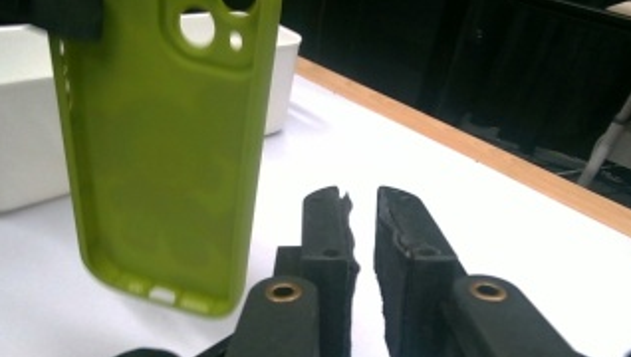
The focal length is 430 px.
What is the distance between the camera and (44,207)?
30.5 centimetres

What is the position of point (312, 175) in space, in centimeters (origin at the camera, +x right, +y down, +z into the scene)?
(-0.2, -0.2, 38.7)

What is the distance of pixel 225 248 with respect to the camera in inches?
7.16

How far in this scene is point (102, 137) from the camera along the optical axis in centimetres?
16.6

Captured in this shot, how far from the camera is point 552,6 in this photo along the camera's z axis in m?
0.98

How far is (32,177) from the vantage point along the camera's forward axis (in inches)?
11.45

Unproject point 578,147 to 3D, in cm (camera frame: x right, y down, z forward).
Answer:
(113.1, -13.2, 183.8)

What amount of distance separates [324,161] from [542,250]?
20.1 centimetres

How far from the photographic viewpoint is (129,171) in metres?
0.17

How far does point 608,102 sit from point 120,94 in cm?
200.7

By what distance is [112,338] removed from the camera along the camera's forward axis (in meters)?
0.23

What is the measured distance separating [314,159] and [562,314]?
235mm

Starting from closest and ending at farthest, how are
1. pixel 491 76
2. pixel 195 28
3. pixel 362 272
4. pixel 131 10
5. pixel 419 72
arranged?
1. pixel 131 10
2. pixel 362 272
3. pixel 195 28
4. pixel 419 72
5. pixel 491 76

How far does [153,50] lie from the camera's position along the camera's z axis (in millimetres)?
144

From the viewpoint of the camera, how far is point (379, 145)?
1.481ft

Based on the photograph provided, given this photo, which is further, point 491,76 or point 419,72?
point 491,76

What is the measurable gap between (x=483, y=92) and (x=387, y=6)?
71.0cm

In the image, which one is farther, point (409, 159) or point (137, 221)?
point (409, 159)

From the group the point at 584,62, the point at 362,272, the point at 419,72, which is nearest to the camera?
the point at 362,272

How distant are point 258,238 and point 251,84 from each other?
0.18 m

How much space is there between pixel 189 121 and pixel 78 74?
0.04 m

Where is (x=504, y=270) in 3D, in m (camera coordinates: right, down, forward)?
(0.141, 0.069, 0.315)

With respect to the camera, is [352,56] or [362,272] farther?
[352,56]
